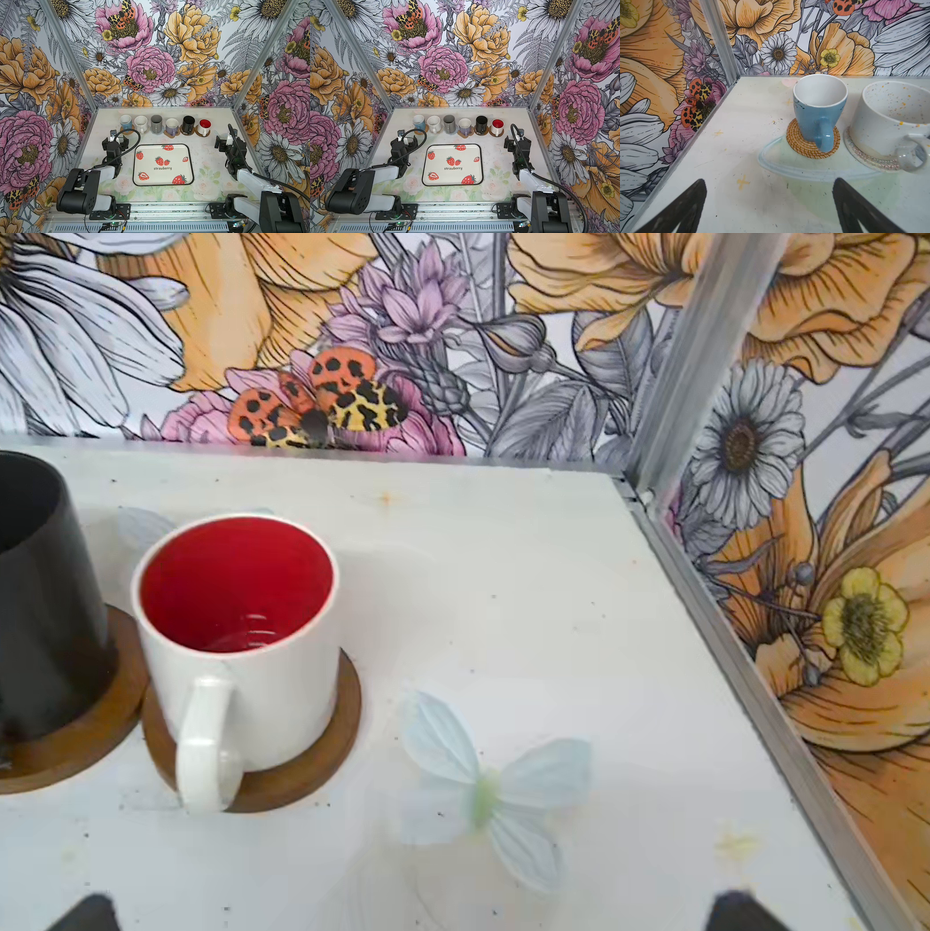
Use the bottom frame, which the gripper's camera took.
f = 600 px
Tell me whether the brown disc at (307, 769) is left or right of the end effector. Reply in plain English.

Aligning the TCP with the brown disc at (307, 769) requires a shift to the left.

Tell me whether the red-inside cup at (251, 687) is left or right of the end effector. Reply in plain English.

Aligning the TCP with the red-inside cup at (251, 687) requires a shift to the left.

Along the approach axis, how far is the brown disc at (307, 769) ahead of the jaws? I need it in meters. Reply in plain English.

Along the tool axis, the brown disc at (307, 769) sits beyond the tool tip by 0.156 meters.

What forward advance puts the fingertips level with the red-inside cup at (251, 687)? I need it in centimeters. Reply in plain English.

Moving straight along its axis, the tool tip reaches the level of the red-inside cup at (251, 687) after 13.0 centimeters.

